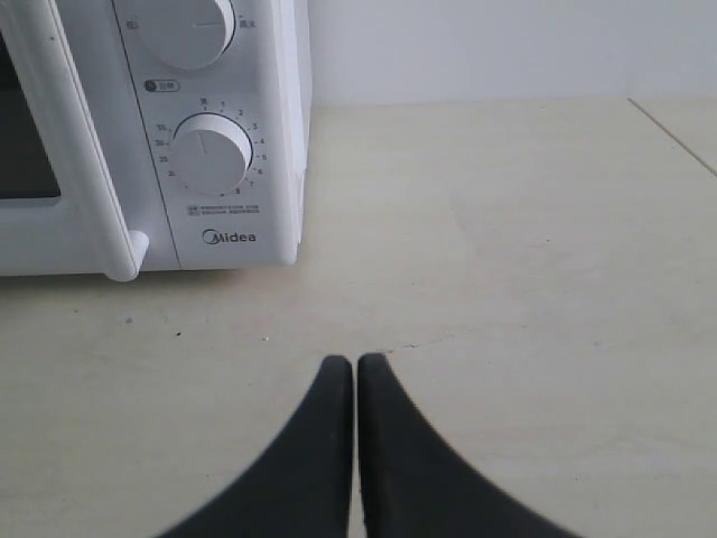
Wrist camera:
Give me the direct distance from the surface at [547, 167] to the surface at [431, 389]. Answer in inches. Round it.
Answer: approx. 12 inches
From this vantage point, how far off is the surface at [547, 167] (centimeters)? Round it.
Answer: approx. 53 centimeters
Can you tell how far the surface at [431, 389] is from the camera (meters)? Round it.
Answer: approx. 0.32 meters
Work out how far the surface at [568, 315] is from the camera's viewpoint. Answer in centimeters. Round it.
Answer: approx. 37 centimeters
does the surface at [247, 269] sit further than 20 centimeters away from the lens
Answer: yes
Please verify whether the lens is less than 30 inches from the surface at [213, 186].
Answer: yes
